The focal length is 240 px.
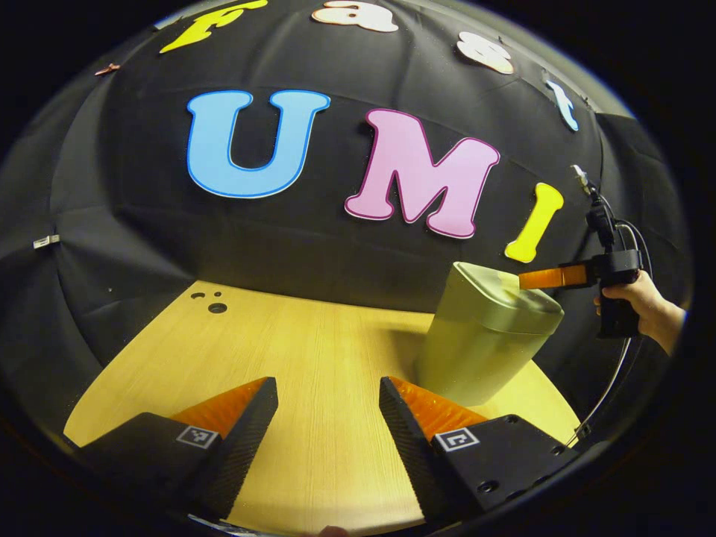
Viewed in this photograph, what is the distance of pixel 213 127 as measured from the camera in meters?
0.36

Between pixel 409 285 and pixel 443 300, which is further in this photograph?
pixel 409 285

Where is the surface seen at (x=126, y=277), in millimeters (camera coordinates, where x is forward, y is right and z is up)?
(455, -679, -24)

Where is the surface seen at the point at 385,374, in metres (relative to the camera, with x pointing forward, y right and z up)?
(0.452, 0.064, -0.248)

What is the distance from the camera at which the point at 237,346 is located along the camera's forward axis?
0.43 metres

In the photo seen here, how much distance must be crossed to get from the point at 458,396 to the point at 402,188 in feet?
1.63

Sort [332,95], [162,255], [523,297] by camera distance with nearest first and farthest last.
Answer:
1. [523,297]
2. [332,95]
3. [162,255]

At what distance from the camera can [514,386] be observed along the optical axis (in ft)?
1.43

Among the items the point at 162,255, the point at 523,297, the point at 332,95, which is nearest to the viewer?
the point at 523,297

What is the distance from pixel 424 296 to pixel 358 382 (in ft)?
1.16

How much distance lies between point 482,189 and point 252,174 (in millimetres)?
541

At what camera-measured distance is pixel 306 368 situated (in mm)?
422

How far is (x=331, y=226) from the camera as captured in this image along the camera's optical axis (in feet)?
1.76

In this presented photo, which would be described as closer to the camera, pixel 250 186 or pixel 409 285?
pixel 250 186

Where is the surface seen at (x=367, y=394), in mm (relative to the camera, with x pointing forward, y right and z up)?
(389, 24, -265)

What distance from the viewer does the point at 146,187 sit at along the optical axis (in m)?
0.39

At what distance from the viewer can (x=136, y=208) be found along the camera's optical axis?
1.355ft

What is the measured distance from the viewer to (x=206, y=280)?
59.8cm

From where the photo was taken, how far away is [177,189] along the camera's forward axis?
421 mm

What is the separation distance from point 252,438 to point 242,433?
15mm

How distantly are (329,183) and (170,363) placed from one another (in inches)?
21.08

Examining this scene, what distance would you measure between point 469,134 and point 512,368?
0.57 metres

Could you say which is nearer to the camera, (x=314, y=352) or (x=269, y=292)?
(x=314, y=352)
